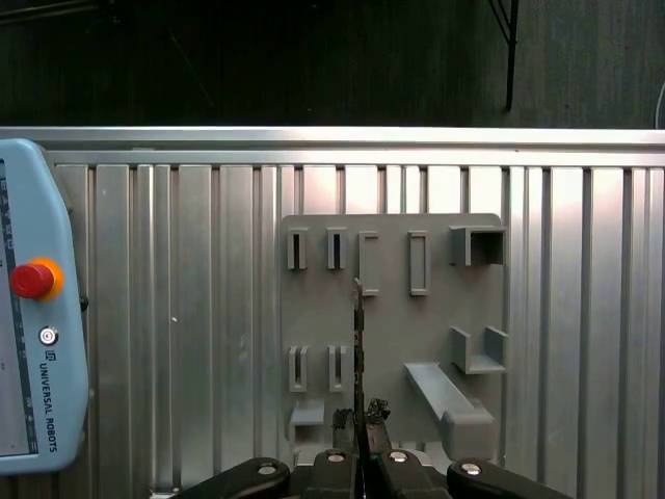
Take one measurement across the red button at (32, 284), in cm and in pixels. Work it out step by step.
True size ≈ 2.9 cm
Edge pixels: (32, 263), (32, 298)
Size in pixels = 298 - 263 = 35 px
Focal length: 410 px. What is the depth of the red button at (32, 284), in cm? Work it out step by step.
Distance from the camera = focal length * true size / size in pixels = 410 * 2.9 / 35 = 34.0 cm
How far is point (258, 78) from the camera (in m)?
1.200
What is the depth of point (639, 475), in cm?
39.8
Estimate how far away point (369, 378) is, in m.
0.390
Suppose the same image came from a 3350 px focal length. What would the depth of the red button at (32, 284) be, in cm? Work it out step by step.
Distance from the camera = focal length * true size / size in pixels = 3350 * 2.9 / 35 = 277.6 cm
